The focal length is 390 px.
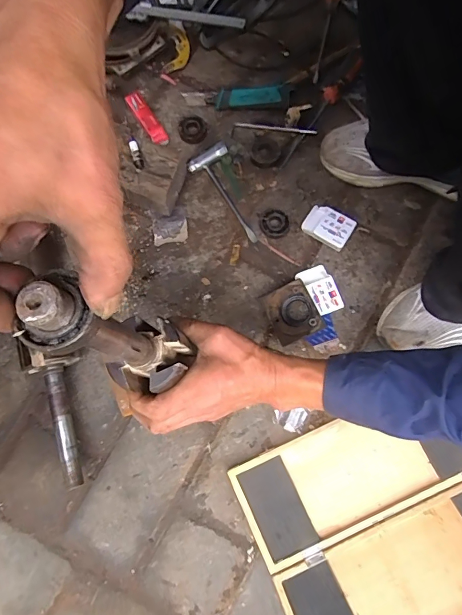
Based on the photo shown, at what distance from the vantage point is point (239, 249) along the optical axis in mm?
631

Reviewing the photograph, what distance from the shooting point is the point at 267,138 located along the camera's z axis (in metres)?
0.677

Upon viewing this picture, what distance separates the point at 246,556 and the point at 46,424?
1.127 ft

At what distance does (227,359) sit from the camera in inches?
15.38

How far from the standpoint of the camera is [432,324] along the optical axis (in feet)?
1.814

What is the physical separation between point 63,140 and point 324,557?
579 mm

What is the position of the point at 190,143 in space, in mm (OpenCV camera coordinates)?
(-70, -280, 673)

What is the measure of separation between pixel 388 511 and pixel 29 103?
606 millimetres

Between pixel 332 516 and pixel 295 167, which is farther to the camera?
pixel 295 167

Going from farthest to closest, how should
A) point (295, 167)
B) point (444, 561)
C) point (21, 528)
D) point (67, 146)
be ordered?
point (295, 167), point (21, 528), point (444, 561), point (67, 146)

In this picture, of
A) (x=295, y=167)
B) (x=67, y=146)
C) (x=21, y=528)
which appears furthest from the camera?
(x=295, y=167)

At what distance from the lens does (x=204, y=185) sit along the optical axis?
0.661m

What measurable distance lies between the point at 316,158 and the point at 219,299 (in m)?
0.293

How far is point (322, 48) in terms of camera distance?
0.706 meters

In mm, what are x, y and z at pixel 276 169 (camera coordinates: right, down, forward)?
(77, -232, 666)

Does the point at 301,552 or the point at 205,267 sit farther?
the point at 205,267

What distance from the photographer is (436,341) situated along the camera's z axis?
0.548 m

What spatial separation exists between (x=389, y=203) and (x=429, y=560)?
519 mm

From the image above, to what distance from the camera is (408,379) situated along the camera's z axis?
36.8 cm

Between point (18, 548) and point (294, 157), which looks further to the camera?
point (294, 157)

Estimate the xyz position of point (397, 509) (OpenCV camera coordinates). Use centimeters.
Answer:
(22.8, 27.7, 54.1)

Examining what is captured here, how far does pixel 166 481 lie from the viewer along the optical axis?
56.7cm

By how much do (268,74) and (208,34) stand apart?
125mm
